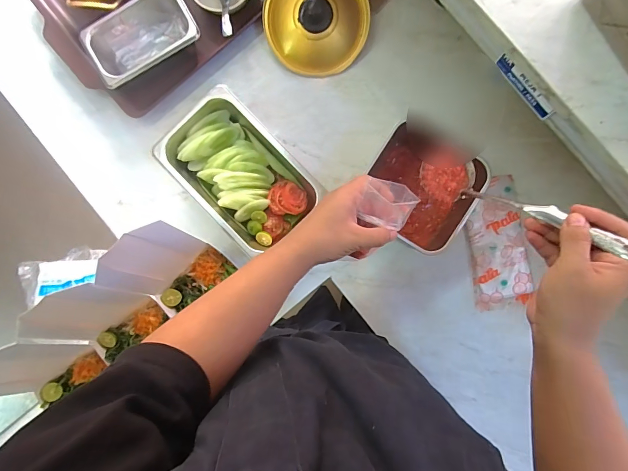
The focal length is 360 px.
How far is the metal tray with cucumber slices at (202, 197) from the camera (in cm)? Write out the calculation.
Opposite edges: (206, 95), (313, 207)
Real span ~ 25.6 cm
Apparent span = sqrt((313 - 206)**2 + (207 - 95)**2) = 155 px
Depth = focal length * real span / apparent span = 360 * 25.6 / 155 = 59.5 cm
